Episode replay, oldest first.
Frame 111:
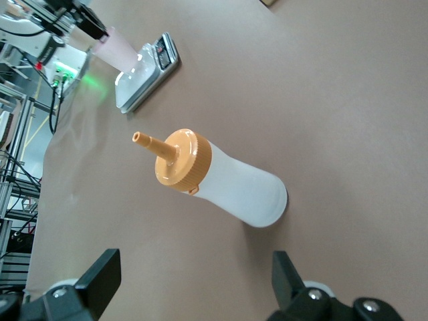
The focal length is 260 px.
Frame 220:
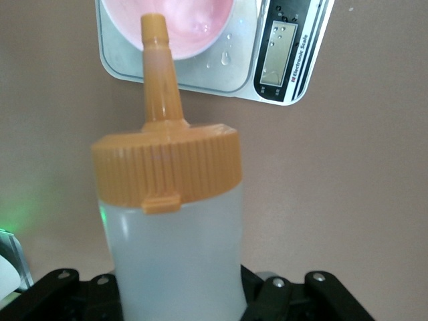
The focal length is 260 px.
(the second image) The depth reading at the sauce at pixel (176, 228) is 7.6cm.
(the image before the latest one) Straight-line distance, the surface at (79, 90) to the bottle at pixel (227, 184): 100.2cm.
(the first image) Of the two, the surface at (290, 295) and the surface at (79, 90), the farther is the surface at (79, 90).
